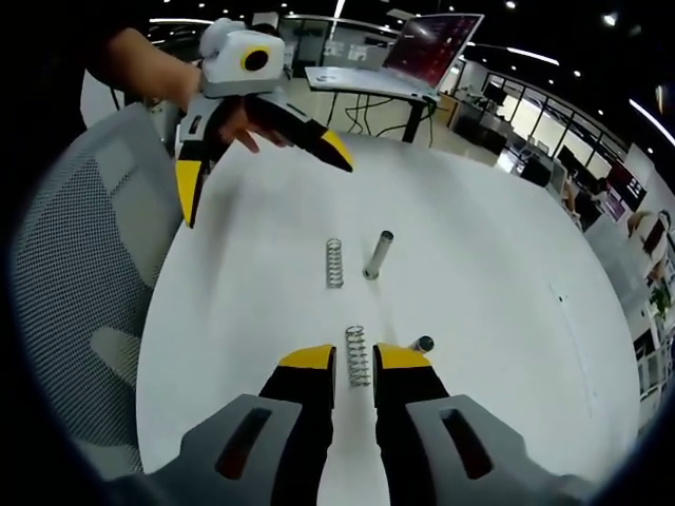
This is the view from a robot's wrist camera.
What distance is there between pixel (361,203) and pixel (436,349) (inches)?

About 8.2 in

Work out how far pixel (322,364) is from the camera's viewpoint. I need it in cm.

About 8.6 cm

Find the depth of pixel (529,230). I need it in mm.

About 380 mm

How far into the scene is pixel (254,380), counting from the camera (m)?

About 0.136 m

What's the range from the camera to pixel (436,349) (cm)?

About 17.8 cm

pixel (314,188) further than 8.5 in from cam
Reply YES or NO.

YES

